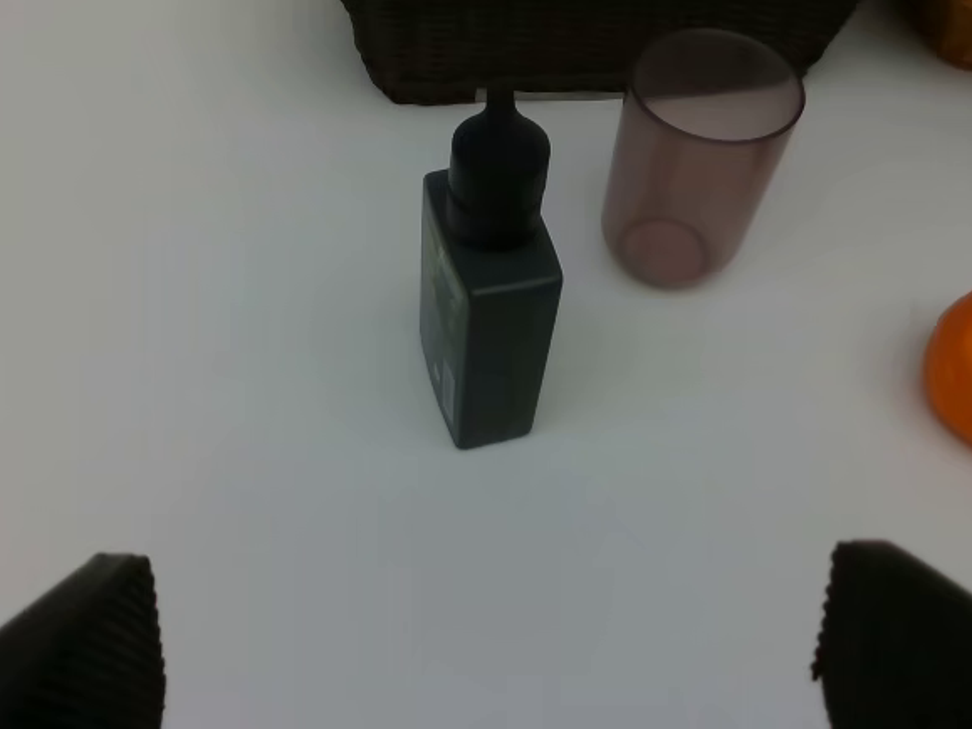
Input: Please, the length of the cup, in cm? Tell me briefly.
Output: Lengthwise, the cup comes in at around 11.2 cm.
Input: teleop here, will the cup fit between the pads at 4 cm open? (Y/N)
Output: N.
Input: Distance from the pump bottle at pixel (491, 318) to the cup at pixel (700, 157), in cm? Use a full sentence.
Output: The Euclidean distance from the cup to the pump bottle measures 11.2 cm.
